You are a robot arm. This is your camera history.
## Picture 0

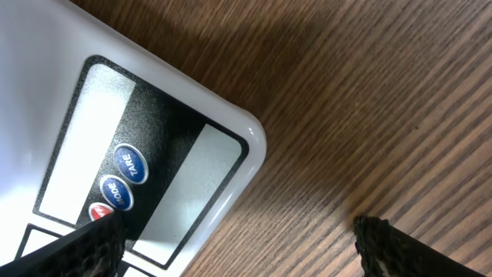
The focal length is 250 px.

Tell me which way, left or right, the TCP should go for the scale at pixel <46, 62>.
Left
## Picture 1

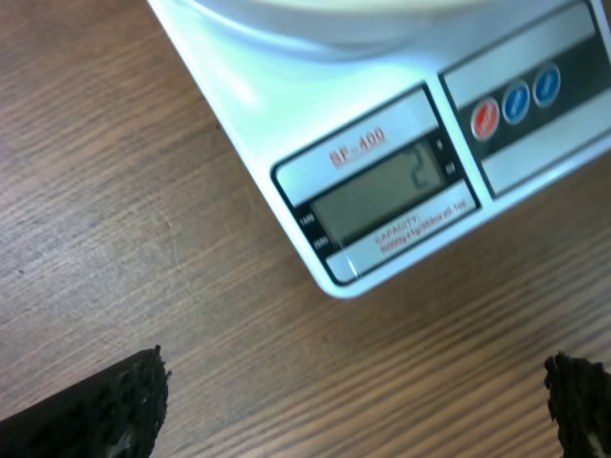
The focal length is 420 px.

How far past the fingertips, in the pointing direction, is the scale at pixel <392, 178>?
0.082 m
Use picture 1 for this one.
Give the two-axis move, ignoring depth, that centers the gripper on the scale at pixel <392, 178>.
0.010 m right and 0.020 m up
